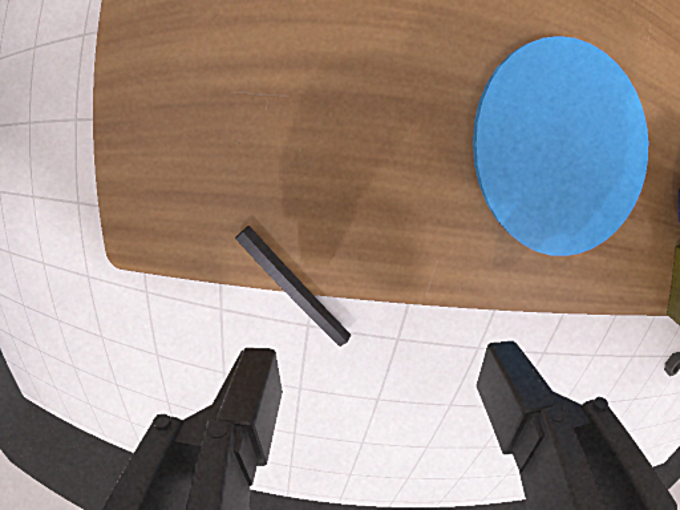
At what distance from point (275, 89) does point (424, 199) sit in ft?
0.223

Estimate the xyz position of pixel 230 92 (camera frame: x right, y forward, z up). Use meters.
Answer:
(-0.040, 0.109, 0.060)

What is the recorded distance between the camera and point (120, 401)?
7.34 inches

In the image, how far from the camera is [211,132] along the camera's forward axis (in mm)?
115

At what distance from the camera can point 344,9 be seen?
9.6cm

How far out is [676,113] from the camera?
0.308 ft

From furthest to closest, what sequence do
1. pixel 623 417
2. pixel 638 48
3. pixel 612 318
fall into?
pixel 623 417 > pixel 612 318 > pixel 638 48

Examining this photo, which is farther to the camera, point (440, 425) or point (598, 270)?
point (440, 425)

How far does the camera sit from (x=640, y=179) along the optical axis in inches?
4.16

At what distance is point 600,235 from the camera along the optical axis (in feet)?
0.385

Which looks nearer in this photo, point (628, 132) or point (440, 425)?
point (628, 132)

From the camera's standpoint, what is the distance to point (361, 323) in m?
0.147

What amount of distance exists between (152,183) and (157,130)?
0.023m

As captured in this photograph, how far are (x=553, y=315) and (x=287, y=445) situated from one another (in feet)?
0.563

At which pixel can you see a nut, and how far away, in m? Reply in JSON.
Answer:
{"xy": [672, 364], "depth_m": 0.147}

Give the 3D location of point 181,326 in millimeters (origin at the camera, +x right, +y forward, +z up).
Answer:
(-80, 154, -36)

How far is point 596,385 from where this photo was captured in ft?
0.529

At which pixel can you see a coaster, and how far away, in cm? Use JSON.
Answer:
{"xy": [559, 145], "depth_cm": 10.5}

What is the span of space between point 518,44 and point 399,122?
0.189 ft
